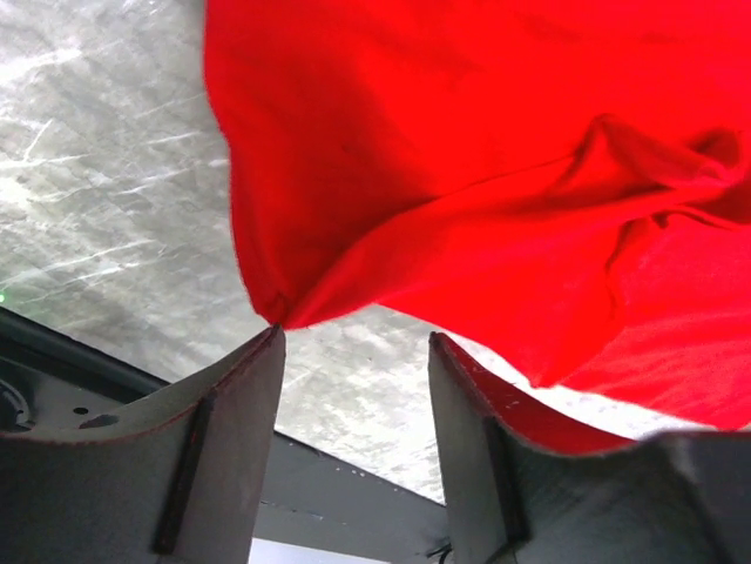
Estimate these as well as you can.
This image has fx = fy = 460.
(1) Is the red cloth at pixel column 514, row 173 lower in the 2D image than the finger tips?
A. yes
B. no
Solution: B.
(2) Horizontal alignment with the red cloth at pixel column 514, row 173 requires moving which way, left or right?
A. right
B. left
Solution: A.
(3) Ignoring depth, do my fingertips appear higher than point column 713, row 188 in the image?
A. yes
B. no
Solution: B.
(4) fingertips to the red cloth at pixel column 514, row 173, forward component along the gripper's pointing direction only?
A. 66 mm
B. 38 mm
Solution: A.
